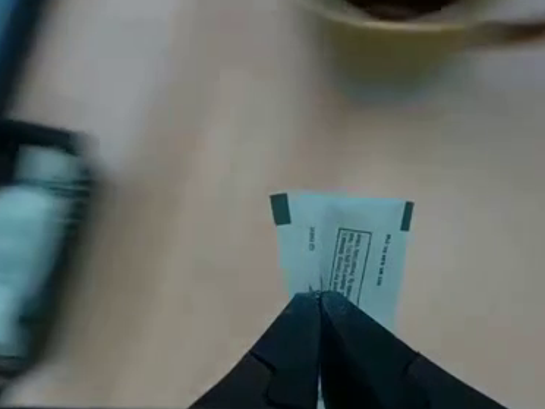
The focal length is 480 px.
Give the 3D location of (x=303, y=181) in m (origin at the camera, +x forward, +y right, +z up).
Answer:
(0.295, 0.019, 0.014)

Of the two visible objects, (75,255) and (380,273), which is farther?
(75,255)

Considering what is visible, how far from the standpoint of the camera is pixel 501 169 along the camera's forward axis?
28.0cm

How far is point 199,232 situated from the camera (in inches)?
11.72

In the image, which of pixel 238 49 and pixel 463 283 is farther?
pixel 238 49

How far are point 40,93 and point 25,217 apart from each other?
0.12m

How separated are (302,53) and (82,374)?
0.25 meters

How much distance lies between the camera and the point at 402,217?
125 millimetres

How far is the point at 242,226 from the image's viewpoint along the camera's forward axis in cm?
29.5

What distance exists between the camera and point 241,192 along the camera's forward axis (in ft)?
0.98

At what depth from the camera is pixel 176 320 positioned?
0.29 meters

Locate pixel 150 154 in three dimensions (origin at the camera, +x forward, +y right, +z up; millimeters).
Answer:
(313, -81, 33)

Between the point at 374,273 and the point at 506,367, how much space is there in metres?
0.18

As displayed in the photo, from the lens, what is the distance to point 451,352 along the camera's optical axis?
263 mm

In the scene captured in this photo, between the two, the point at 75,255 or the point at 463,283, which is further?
the point at 75,255

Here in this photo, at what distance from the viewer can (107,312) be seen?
0.969 ft

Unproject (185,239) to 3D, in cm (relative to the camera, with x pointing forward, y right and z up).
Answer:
(29.8, -5.6, -2.2)

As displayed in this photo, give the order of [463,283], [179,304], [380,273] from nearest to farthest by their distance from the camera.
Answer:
[380,273]
[463,283]
[179,304]

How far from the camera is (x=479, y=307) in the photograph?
26.6 cm

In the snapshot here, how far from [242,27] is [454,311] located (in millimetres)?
224

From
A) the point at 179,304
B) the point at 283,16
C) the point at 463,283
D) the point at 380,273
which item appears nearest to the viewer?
the point at 380,273

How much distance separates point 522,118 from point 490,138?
22mm

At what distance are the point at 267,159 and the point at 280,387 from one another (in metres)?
0.24
